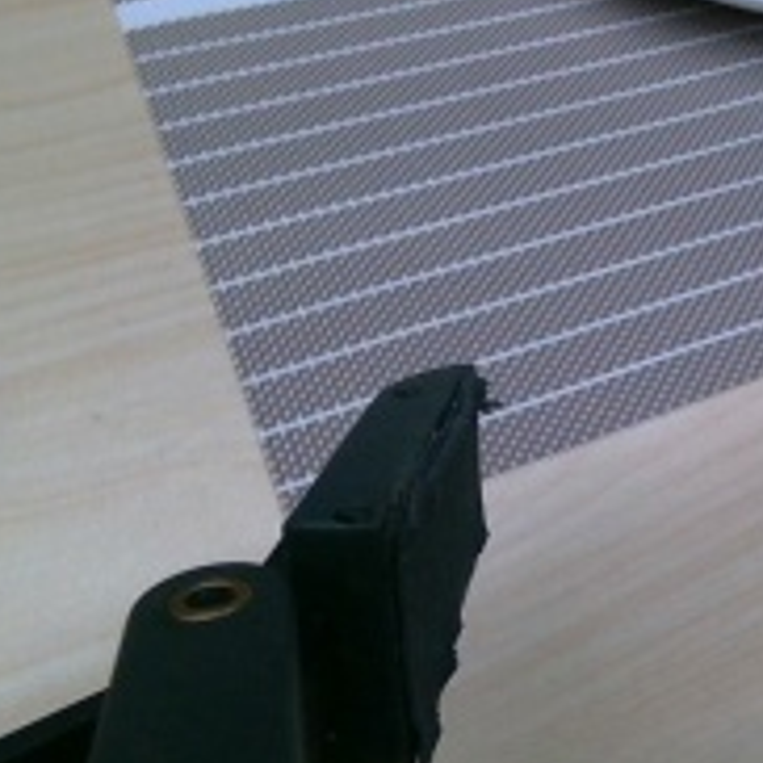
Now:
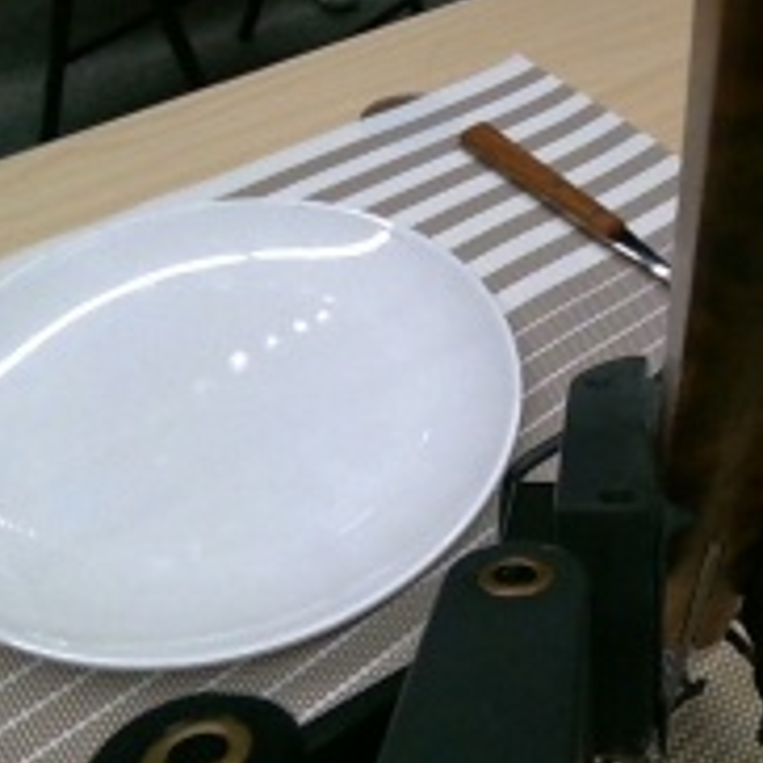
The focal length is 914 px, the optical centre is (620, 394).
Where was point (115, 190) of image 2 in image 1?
out of view
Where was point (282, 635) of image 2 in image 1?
out of view
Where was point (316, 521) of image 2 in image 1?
out of view
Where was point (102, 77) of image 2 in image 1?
out of view
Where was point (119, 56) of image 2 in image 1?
out of view
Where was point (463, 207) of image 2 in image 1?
out of view
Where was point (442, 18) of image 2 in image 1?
out of view
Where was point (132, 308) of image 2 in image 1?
out of view
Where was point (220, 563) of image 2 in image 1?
out of view
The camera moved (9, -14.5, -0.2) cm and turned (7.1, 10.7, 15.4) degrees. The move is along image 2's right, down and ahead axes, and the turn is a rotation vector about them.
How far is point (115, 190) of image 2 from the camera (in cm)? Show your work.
In image 1: out of view, so can't triangulate
Depth: about 39.7 cm
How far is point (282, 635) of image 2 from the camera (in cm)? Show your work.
In image 1: out of view, so can't triangulate
Depth: about 25.3 cm
